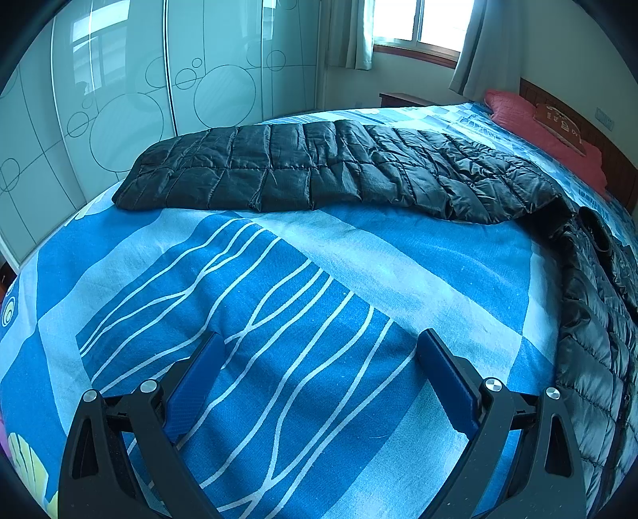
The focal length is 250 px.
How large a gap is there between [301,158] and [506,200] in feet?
0.627

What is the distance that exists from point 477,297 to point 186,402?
0.502 feet

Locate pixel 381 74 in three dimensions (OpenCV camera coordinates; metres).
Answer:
(0.473, -1.561, 1.493)

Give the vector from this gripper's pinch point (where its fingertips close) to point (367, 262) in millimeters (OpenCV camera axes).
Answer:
(25, -37, 4)

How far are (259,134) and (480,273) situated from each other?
24.7cm

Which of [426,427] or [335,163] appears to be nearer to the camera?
[426,427]

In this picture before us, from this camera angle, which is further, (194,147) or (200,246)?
(194,147)

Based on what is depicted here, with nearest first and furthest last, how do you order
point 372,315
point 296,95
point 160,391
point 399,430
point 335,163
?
1. point 160,391
2. point 399,430
3. point 372,315
4. point 335,163
5. point 296,95

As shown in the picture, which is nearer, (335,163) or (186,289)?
(186,289)

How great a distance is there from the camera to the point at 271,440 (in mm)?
80

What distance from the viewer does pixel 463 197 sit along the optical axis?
0.565 ft

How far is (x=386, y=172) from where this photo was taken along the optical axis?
18.8cm

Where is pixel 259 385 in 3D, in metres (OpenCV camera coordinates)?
(-0.028, 0.052, 0.096)

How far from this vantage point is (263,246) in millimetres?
145

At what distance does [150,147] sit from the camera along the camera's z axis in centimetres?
21.3

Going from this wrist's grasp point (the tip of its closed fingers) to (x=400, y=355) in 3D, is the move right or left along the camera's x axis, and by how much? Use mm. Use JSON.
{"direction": "right", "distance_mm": 37}

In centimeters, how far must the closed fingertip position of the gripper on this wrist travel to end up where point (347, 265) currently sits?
3.8

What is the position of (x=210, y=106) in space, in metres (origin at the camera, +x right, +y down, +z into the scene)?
(-0.827, -1.182, 1.376)

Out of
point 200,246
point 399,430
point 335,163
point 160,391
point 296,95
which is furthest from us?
point 296,95

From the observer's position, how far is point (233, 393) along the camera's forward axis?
93mm

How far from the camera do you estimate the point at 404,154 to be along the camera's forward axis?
0.702 ft

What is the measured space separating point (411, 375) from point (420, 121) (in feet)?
1.667

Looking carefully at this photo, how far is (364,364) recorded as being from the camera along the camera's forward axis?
0.337 ft

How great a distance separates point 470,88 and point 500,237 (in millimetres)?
1688

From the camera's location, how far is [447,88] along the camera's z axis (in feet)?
4.046

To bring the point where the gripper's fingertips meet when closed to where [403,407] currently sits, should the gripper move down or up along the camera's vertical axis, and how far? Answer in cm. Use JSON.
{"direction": "down", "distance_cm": 2.6}

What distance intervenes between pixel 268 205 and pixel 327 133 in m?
0.130
